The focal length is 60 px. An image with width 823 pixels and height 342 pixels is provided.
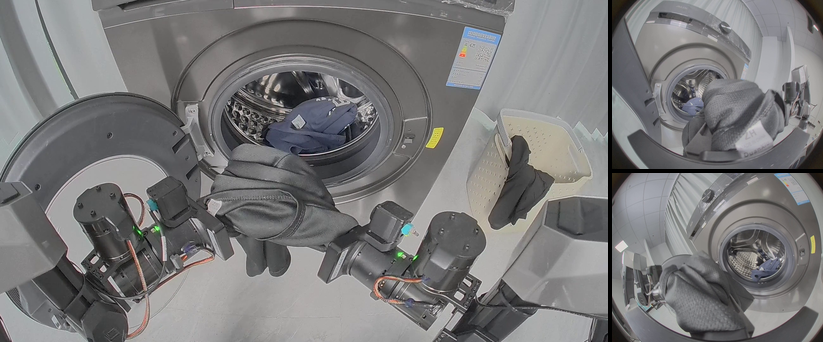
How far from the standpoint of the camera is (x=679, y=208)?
1.102 m

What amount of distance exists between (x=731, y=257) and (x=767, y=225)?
1.567 feet

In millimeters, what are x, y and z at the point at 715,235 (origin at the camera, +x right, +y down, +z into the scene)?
(-10, -100, 274)

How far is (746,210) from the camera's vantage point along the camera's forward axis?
149 millimetres

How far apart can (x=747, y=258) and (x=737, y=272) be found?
21.4 cm

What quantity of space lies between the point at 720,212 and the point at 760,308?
2.042 feet

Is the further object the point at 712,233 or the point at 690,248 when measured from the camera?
the point at 690,248

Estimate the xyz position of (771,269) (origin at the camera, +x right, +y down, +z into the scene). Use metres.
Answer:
(0.324, 0.070, 0.282)

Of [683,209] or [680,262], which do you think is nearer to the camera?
[680,262]

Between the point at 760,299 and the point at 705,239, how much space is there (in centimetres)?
46.5

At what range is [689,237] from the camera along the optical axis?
381 millimetres

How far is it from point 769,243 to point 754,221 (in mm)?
320

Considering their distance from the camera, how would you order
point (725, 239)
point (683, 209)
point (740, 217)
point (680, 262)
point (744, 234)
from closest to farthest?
point (740, 217) < point (725, 239) < point (680, 262) < point (744, 234) < point (683, 209)

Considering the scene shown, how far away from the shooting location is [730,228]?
0.705ft

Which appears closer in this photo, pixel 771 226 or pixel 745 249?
pixel 771 226

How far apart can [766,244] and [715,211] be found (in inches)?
15.93

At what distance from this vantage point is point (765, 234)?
34.5 centimetres

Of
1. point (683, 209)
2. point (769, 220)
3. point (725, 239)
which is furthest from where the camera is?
point (683, 209)

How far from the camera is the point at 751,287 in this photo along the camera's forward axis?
0.279 metres

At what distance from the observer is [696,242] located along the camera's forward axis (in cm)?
37.7

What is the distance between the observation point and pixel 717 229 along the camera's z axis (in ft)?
0.827

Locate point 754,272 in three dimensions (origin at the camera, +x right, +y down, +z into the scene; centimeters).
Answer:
(24.3, 9.5, 34.8)

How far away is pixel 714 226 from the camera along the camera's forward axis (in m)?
0.245
